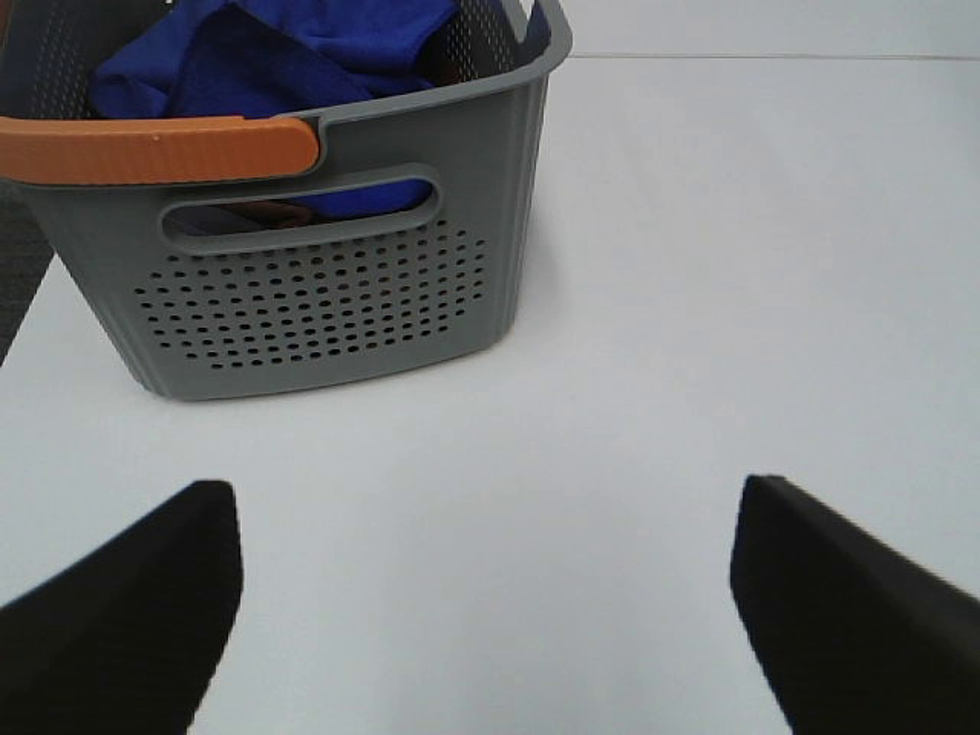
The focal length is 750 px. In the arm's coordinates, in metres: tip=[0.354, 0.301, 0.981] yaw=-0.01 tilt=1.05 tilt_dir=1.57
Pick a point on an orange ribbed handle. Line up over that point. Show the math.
Orange ribbed handle: at (155, 150)
Where the gripper would land: below the image
Offset right in the image ≈ -0.126 m
Offset up in the image ≈ 0.186 m
Image right, in the arm's axes = (cos(yaw), sin(yaw)) = (cos(-0.01), sin(-0.01)) = (1.000, -0.010)
Image up, in the arm's axes = (-sin(yaw), cos(yaw)) = (0.010, 1.000)
Move = offset right * image right + offset up * image up = -0.126 * (1.000, -0.010) + 0.186 * (0.010, 1.000) = (-0.124, 0.187) m
New position = tip + move = (0.354, 0.301) + (-0.124, 0.187) = (0.230, 0.488) m
Distance to move = sqrt((-0.124)^2 + 0.187^2) = 0.224 m
Already lined up (within 0.02 m)? 0.224 >= 0.02, so no
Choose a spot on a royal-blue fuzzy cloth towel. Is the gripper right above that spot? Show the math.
Royal-blue fuzzy cloth towel: at (293, 52)
Where the gripper would land: below the image
Offset right in the image ≈ -0.113 m
Offset up in the image ≈ 0.355 m
Image right, in the arm's axes = (cos(yaw), sin(yaw)) = (cos(-0.01), sin(-0.01)) = (1.000, -0.010)
Image up, in the arm's axes = (-sin(yaw), cos(yaw)) = (0.010, 1.000)
Move = offset right * image right + offset up * image up = -0.113 * (1.000, -0.010) + 0.355 * (0.010, 1.000) = (-0.109, 0.356) m
New position = tip + move = (0.354, 0.301) + (-0.109, 0.356) = (0.245, 0.657) m
Distance to move = sqrt((-0.109)^2 + 0.356^2) = 0.372 m
Lined up (within 0.02 m)? 0.372 >= 0.02, so no
